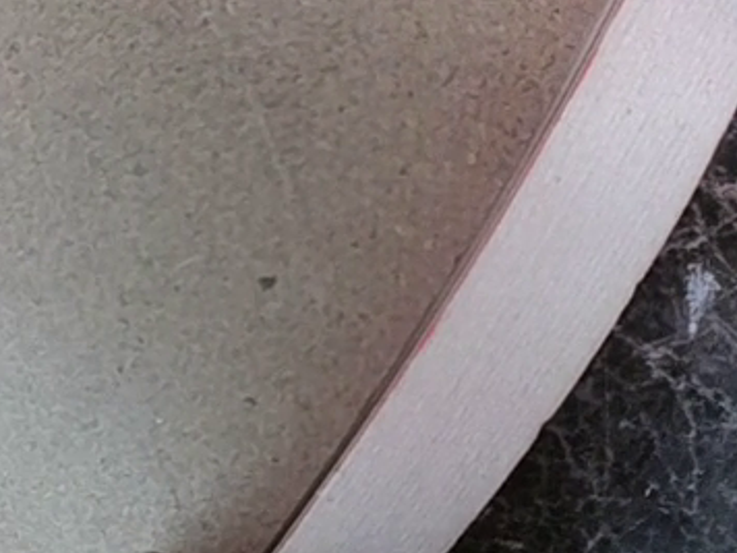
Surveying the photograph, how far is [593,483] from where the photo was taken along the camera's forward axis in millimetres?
93

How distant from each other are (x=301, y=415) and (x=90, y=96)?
0.052m

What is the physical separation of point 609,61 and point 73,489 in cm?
9.4

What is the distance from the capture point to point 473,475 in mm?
86

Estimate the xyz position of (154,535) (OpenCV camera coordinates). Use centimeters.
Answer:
(-3.1, 3.8, 9.7)

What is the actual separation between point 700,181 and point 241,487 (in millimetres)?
74

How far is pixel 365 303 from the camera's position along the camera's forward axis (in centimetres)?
9.1

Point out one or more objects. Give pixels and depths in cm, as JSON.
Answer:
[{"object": "rail", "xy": [580, 239], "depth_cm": 8.3}]

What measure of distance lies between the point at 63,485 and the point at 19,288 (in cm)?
3.0

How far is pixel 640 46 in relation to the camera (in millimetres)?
79

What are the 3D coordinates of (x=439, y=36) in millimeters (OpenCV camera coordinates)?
(10, -30, 86)

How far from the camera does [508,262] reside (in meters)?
0.084

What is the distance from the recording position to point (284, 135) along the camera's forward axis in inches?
3.49

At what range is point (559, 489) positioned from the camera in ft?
0.307

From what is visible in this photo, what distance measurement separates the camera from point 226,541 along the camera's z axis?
9.6cm
